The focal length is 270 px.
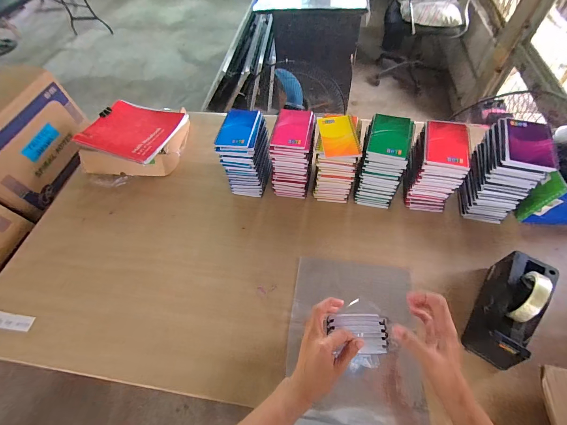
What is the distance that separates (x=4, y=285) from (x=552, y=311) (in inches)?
50.45

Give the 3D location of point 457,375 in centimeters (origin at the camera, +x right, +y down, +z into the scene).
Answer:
(22.6, 21.1, 34.6)

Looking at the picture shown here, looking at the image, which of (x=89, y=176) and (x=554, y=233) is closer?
(x=554, y=233)

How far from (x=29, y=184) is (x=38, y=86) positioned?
0.334 meters

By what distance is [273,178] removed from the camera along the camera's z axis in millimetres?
709

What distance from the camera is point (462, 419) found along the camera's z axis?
12.83 inches

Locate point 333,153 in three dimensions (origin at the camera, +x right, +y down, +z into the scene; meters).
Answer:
(0.115, -0.133, 0.607)

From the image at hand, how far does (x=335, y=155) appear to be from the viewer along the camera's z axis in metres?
0.607

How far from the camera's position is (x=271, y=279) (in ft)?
2.072

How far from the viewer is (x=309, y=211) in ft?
2.380

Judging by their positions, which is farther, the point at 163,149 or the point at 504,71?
the point at 504,71

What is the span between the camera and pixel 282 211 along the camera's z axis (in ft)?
2.411

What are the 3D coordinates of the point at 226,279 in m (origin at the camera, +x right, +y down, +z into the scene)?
(-0.138, 0.161, 0.647)

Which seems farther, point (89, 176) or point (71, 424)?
point (71, 424)

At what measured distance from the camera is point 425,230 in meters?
0.683

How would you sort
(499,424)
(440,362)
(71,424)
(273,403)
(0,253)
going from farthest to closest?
(71,424), (0,253), (499,424), (273,403), (440,362)

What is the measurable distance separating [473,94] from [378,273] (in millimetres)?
2421

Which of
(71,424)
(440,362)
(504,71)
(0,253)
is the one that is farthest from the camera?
(504,71)

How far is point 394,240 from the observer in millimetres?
660

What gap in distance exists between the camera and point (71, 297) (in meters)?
0.675

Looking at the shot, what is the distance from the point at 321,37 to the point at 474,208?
187.2 centimetres

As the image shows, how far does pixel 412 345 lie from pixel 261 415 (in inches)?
8.74

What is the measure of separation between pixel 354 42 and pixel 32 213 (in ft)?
7.194
